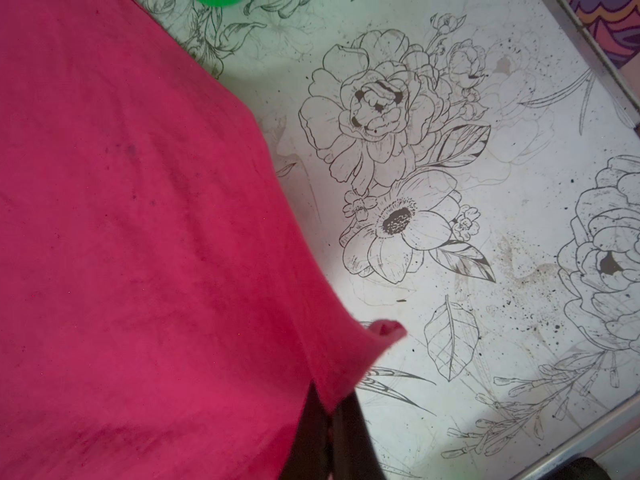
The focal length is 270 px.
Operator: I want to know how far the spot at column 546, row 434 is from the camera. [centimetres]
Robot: 19.5cm
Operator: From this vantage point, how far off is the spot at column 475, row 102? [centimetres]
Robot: 19.1cm
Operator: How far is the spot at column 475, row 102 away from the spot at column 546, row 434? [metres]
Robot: 0.237m
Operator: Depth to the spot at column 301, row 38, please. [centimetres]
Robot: 20.4cm
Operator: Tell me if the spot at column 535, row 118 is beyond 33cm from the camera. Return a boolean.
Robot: false
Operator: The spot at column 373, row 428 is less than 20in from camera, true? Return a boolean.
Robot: true
